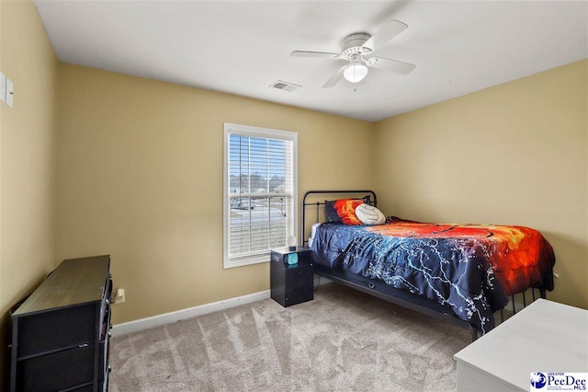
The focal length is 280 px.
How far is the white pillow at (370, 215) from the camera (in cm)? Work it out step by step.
Opposite edges: (354, 210), (385, 221)
True size ≈ 41.1 cm
Size in the image = √((385 - 354)² + (221 - 210)²) = 33 px
Depth = focal length × true size / size in the image = 280 × 41.1 / 33 = 348.7 cm
